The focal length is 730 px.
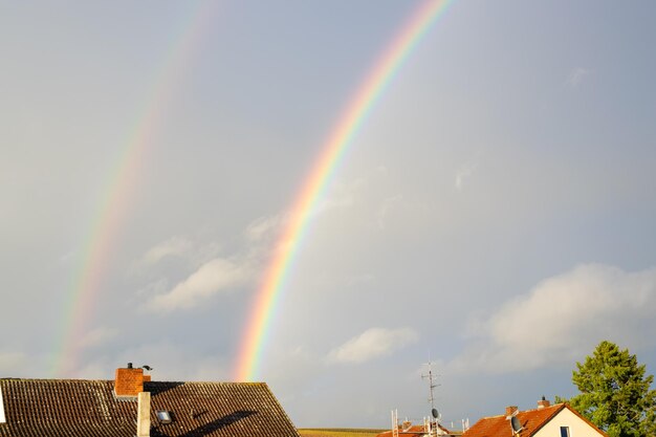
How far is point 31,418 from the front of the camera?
37.5 m

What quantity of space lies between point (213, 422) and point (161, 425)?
9.30 feet

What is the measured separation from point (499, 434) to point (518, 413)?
366 cm

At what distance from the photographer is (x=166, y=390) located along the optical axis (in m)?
43.1

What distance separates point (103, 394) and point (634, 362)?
40.8 meters

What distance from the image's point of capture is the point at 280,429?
41250 mm

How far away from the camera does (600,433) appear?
172 ft

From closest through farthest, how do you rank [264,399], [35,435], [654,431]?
[35,435] → [264,399] → [654,431]

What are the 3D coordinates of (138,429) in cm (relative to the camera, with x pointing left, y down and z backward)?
(934, 1040, -3628)

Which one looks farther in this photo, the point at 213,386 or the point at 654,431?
the point at 654,431

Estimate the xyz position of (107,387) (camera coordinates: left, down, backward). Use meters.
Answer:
(12.64, 9.66, -42.09)

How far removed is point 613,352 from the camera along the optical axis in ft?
191

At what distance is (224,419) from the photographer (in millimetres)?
40844

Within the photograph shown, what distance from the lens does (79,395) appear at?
40.6 meters

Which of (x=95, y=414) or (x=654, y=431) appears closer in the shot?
(x=95, y=414)

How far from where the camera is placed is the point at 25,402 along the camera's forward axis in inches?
1527

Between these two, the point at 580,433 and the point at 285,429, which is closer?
the point at 285,429

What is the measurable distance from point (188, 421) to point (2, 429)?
30.4 feet

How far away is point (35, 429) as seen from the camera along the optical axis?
36.7 m

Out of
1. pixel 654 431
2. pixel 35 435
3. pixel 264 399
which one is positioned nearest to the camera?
pixel 35 435

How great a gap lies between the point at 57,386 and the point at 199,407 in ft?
26.3

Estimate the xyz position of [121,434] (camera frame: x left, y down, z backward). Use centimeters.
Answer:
(1050, 1095, -3728)

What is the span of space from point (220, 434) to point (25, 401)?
10.4 meters
